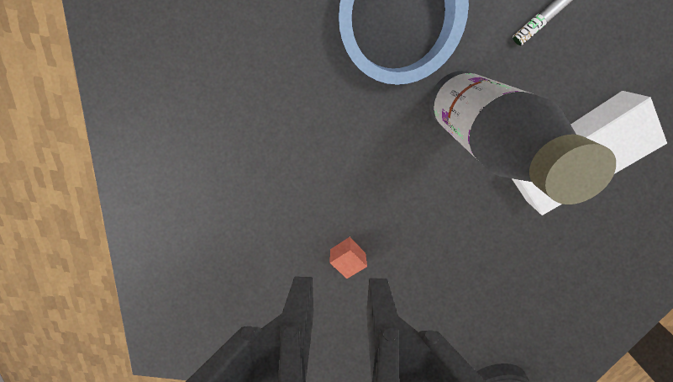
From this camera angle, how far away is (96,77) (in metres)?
0.263

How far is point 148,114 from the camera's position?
0.914 feet

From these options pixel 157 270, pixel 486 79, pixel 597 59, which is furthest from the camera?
pixel 157 270

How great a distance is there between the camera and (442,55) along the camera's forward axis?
231 millimetres

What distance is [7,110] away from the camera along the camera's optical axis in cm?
115.1

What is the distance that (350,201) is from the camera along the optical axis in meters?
0.323

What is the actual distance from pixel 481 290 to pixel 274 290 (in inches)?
10.42

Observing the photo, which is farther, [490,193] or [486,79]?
[490,193]

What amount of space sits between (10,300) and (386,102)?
92.22 inches

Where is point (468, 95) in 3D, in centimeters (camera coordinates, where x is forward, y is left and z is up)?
(20.6, -9.1, 6.6)

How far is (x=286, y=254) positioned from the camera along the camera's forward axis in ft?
1.175

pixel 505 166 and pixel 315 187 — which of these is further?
pixel 315 187

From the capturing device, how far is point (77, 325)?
173.4cm

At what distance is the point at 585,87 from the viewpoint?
0.266 meters

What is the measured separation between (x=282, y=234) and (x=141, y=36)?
22.3cm

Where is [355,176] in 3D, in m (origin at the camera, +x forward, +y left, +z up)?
(0.309, -0.020, 0.015)

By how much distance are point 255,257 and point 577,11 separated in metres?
0.385
